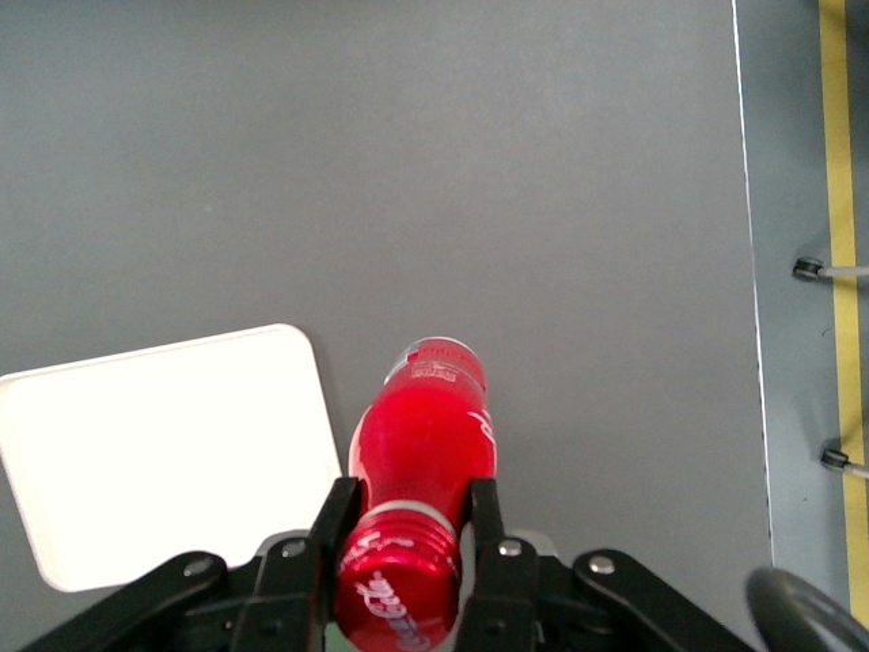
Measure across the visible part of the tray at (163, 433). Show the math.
Real size ≈ 38.1 cm
Edge pixels: (13, 490), (331, 430)
Size in the image = sqrt((331 - 13)^2 + (490 - 430)^2) = 324 px
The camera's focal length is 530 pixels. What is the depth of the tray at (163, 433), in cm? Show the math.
Distance = focal length * real size / size in the image = 530 * 38.1 / 324 = 62.3 cm
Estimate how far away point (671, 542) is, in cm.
58.7
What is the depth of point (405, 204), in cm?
54.1
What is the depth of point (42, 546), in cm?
61.1
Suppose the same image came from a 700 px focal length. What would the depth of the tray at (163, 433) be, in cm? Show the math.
Distance = focal length * real size / size in the image = 700 * 38.1 / 324 = 82.3 cm
